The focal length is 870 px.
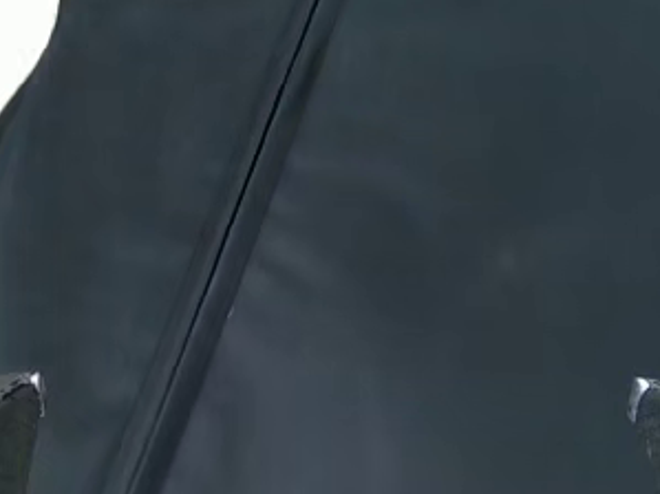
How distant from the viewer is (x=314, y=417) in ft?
0.731

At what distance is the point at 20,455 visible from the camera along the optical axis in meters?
0.092

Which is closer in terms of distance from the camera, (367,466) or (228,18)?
(367,466)

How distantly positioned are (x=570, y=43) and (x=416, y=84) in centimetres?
5.4

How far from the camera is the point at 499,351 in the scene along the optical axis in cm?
23.3

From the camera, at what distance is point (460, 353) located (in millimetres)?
233

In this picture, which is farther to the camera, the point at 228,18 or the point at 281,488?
the point at 228,18

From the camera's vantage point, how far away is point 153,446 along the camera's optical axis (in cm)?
21.6

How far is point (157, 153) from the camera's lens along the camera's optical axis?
10.30 inches

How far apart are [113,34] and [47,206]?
0.074 m

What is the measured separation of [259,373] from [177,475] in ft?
0.114

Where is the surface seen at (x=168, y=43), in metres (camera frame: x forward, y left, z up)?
(0.289, 0.054, 0.067)

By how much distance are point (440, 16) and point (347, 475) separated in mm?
160

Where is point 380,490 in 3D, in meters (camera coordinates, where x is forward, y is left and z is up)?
(0.211, -0.012, -0.061)

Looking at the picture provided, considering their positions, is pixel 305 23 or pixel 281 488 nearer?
pixel 281 488

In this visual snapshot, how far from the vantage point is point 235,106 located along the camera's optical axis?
0.271 m

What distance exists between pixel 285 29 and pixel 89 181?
3.29 inches

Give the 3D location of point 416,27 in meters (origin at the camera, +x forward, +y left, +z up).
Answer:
(0.294, -0.027, 0.071)

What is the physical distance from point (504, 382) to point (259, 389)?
64mm

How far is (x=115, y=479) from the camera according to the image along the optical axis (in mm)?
210

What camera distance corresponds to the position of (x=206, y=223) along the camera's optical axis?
247 millimetres
